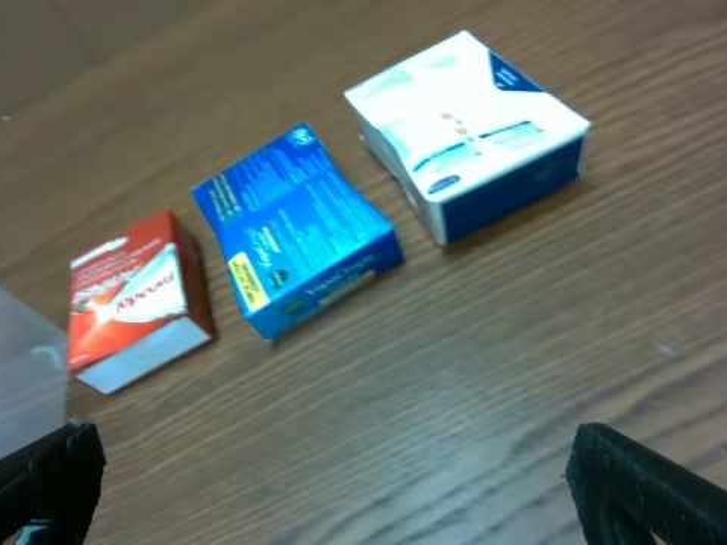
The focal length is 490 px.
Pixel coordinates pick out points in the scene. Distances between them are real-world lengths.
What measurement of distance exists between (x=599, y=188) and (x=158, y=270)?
229mm

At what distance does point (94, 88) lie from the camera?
1.611 ft

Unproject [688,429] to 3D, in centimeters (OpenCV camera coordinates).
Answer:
(11.4, 5.5, 18.0)

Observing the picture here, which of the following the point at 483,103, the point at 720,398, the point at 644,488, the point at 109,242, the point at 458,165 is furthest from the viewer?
the point at 109,242

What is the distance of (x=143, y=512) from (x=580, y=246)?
0.235m

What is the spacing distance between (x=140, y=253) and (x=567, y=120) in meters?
0.230

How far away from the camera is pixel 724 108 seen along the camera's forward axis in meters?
0.254

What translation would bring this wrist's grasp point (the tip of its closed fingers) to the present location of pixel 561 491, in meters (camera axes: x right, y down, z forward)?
(0.077, 0.043, 0.085)

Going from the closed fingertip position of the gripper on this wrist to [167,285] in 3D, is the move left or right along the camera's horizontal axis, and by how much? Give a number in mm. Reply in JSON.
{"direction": "left", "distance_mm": 95}

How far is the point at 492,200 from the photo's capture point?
23.6 centimetres

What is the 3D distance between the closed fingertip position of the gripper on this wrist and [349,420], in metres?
0.124

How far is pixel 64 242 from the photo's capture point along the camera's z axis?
1.153 ft

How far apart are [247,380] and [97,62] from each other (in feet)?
1.545

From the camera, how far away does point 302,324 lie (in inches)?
9.87

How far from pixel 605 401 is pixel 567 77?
7.76 inches

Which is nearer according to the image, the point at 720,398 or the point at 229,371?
the point at 720,398

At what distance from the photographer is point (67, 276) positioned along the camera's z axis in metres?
0.328

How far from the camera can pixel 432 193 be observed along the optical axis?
8.77 inches

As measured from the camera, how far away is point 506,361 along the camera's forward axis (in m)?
0.211

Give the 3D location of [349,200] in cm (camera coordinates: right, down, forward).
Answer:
(-0.8, -3.6, 24.6)

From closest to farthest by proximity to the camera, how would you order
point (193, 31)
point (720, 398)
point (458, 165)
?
point (720, 398) → point (458, 165) → point (193, 31)

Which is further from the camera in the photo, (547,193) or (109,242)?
(109,242)

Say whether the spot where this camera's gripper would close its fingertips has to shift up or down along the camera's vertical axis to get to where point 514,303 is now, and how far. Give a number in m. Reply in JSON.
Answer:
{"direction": "up", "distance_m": 0.021}

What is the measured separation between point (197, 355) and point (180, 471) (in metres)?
0.060

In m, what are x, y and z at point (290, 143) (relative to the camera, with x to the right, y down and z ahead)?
(-0.044, -0.076, 0.287)

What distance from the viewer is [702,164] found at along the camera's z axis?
0.239 m

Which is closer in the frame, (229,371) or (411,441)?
(411,441)
